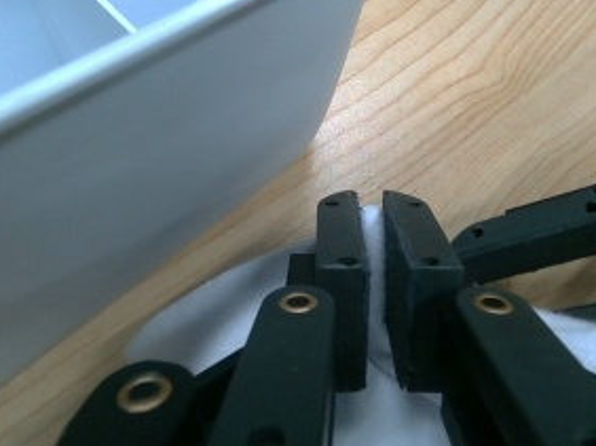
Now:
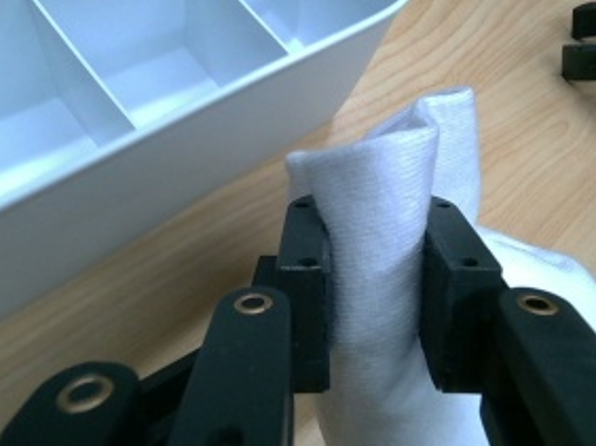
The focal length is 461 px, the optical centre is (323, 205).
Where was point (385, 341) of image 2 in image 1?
moved
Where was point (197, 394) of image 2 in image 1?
on the gripper
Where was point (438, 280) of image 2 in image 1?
on the gripper
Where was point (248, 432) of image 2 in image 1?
on the gripper
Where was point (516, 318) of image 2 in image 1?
on the gripper
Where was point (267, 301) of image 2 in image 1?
on the gripper
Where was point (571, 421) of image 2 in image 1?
on the gripper
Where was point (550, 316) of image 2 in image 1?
on the gripper
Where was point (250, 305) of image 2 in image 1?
on the gripper
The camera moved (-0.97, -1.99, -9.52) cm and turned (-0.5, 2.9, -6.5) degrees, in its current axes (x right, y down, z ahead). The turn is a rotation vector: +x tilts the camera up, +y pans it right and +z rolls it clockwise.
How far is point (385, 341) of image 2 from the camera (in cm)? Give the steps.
Same point in image 1: it moved, so can't triangulate
Depth ≈ 8.8 cm
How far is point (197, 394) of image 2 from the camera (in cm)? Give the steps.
Same point in image 1: it moves with the camera, so can't triangulate
Depth ≈ 5.4 cm
